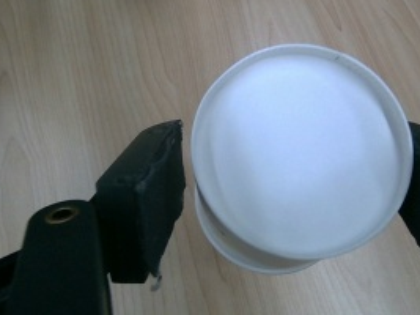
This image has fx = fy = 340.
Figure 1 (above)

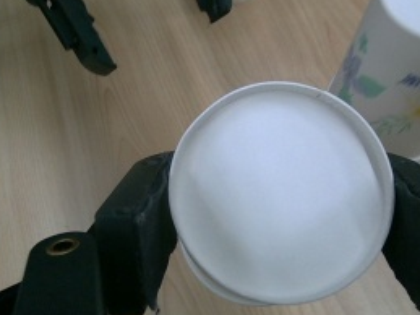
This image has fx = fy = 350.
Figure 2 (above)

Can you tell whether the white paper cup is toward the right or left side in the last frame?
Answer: right
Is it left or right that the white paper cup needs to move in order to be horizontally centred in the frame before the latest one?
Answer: left
